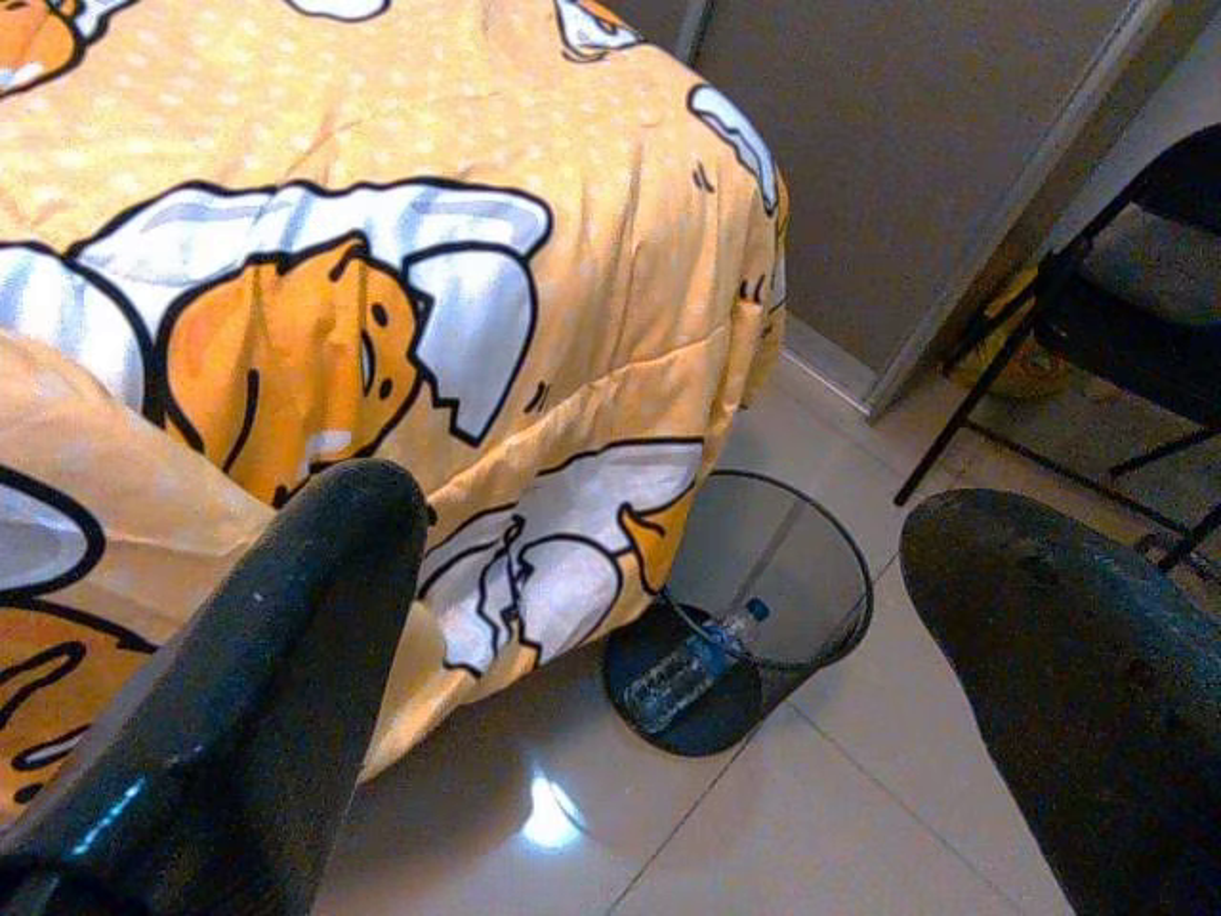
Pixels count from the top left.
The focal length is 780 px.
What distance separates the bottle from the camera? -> 34.8 in
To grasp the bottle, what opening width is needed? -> 2.2 in
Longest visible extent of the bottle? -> 8.1 in
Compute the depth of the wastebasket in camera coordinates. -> 35.2 in
